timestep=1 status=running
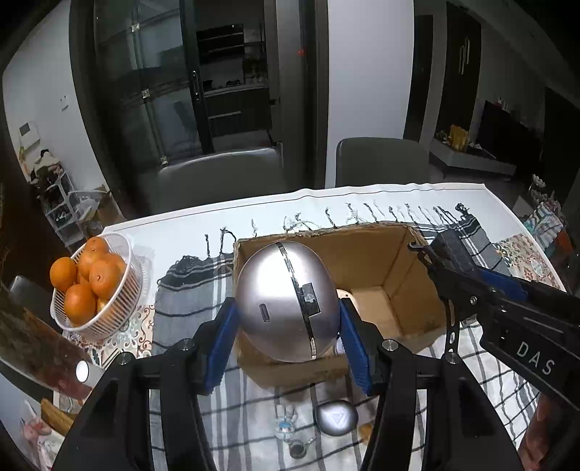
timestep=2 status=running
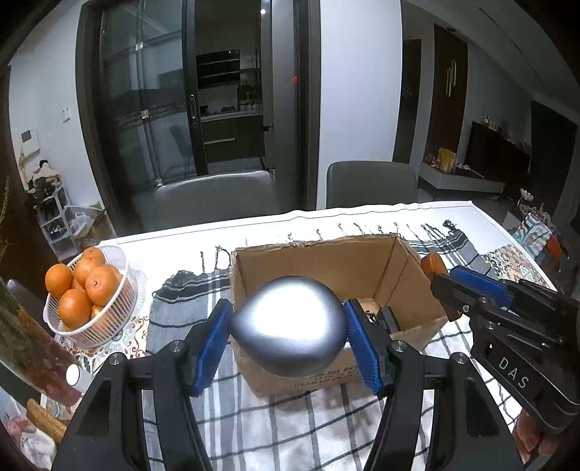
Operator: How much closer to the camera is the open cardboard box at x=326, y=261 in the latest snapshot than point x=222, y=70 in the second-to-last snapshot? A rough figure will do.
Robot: 2089 millimeters
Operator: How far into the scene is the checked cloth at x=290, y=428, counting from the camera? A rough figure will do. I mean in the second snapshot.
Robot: 218 millimeters
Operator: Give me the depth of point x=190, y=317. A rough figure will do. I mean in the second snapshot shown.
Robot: 354 millimeters
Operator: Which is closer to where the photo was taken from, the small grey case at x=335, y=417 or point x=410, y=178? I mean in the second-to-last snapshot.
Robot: the small grey case at x=335, y=417
